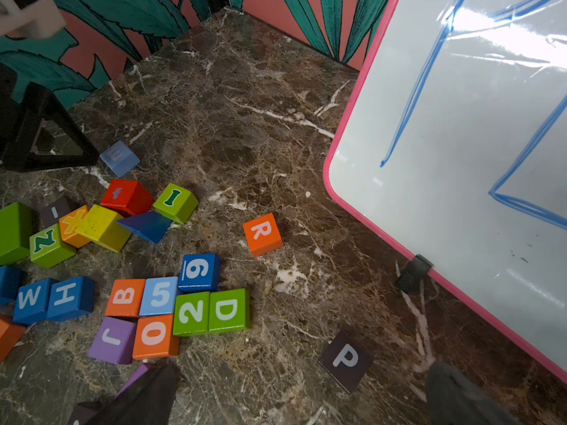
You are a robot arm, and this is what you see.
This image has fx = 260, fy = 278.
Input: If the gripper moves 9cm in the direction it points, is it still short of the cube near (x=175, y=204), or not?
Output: Yep.
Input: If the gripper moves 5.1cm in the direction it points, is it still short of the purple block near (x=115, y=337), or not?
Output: Yep.
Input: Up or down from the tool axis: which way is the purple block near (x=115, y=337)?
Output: You'd move down.
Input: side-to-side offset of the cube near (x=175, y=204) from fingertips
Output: Should be 11.9cm left.
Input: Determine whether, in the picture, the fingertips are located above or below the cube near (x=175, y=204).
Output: In the picture, the fingertips are below the cube near (x=175, y=204).
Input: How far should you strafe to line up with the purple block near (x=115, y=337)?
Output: 14.6cm left or so.
